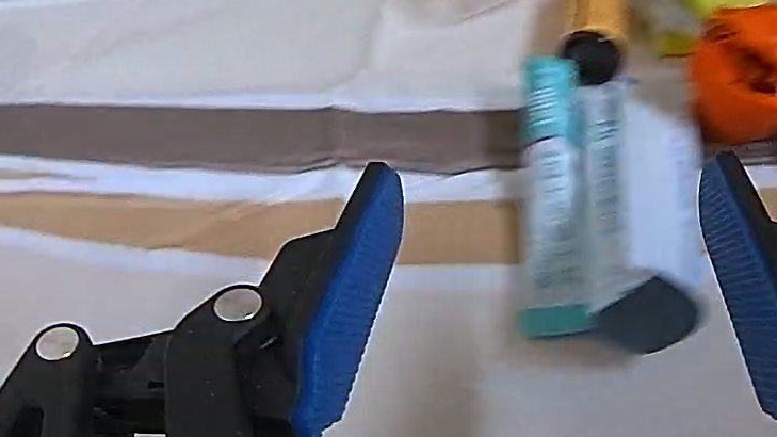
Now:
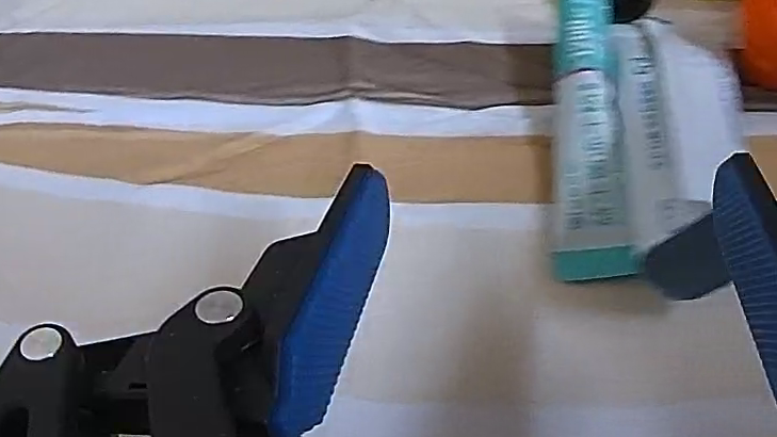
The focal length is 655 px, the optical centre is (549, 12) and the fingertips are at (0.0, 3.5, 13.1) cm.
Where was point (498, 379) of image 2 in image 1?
[475, 429]
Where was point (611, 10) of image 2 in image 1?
[577, 75]
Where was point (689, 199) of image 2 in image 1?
[638, 264]
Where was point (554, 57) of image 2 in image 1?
[522, 123]
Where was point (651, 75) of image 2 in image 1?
[613, 139]
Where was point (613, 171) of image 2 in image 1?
[574, 233]
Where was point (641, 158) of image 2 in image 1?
[598, 222]
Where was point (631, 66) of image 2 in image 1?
[594, 131]
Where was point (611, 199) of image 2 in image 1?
[572, 260]
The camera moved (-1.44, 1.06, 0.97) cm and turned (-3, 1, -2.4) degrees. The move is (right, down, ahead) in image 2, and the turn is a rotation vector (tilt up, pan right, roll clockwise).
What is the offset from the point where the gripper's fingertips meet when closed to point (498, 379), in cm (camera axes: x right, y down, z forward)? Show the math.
Same point in image 1: (475, 429)
Lens distortion: too large to triangulate
Depth by eye ≈ 13.4 cm
Right of the camera ≈ -1.2 cm
Down from the camera ≈ 8.5 cm
From the fingertips = (right, down, depth) − fingertips = (-1.2, 8.5, 13.4) − (0.0, 3.5, 13.1) = (-1.2, 5.0, 0.3) cm
Between the fingers? no
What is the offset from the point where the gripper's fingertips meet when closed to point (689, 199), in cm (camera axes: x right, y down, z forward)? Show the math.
Same point in image 1: (638, 264)
Lens distortion: noticeable, but triangulation still works here
Corrected for the turn = (638, 264) rotated by (3, -1, 2.4) degrees = (615, 228)
Disparity in x = 615 − 689 = -74 px
Pixels from centre = 615 − 549 = 66 px
Depth = (focal length × move right − pixels from centre × move ahead) ÷ disparity = (655 × (-1.44) − 66 × 0.97) ÷ (-74) = (-943.2 − 64.02) ÷ (-74) = -1007.22 ÷ (-74) = 13.6 cm
Right of the camera ≈ 3.0 cm
Down from the camera ≈ 4.1 cm
From the fingertips = (right, down, depth) − fingertips = (3.0, 4.1, 13.6) − (0.0, 3.5, 13.1) = (3.0, 0.6, 0.5) cm
Between the fingers? maybe
